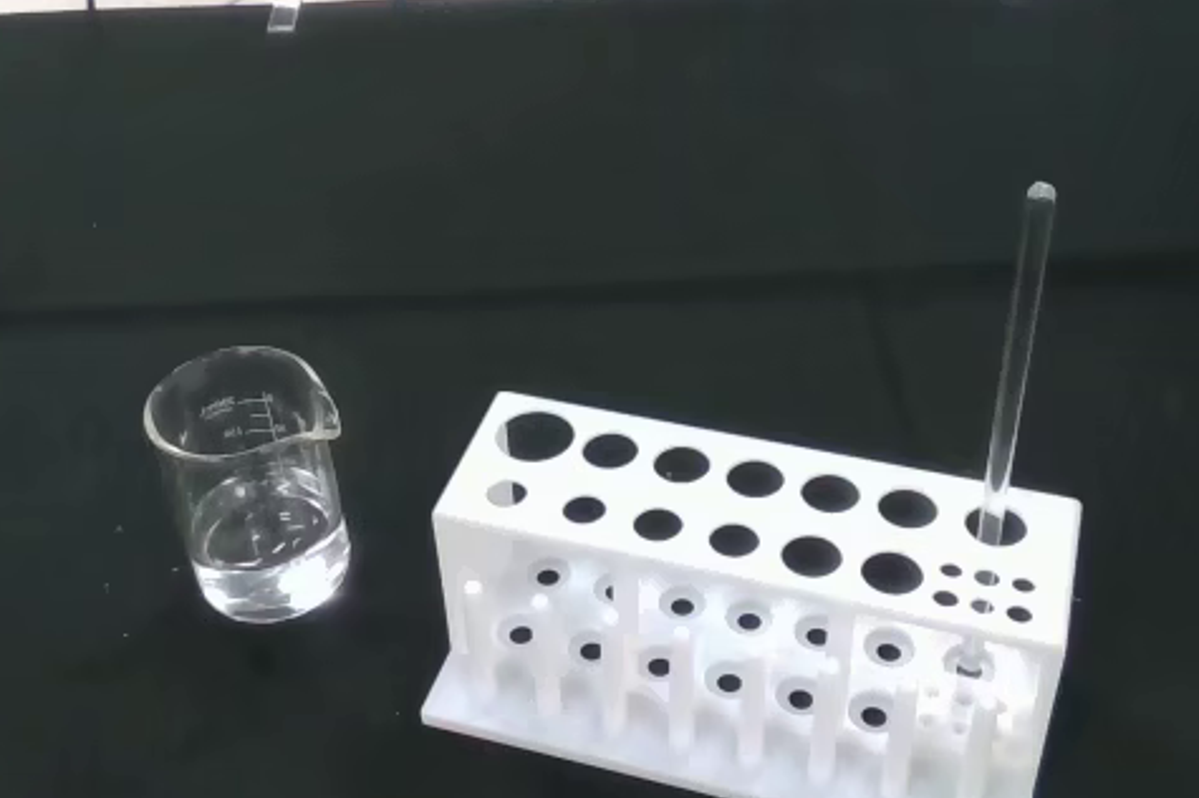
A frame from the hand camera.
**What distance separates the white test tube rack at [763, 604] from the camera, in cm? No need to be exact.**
54 centimeters

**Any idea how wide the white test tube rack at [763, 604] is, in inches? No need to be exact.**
5 inches

